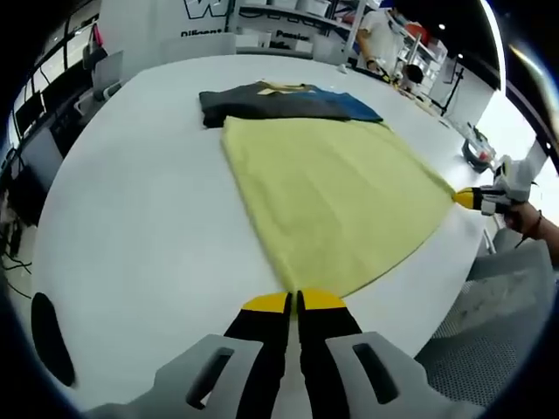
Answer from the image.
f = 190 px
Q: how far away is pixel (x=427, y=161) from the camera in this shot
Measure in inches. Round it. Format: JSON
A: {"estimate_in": 12}
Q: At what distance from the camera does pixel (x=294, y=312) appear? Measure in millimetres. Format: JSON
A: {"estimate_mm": 113}
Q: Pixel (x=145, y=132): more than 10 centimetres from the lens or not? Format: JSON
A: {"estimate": true}
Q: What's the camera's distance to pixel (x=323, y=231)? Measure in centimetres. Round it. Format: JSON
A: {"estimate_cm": 16}
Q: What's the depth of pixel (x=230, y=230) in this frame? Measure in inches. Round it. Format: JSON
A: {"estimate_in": 6}
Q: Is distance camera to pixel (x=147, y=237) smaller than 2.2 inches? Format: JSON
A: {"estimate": false}
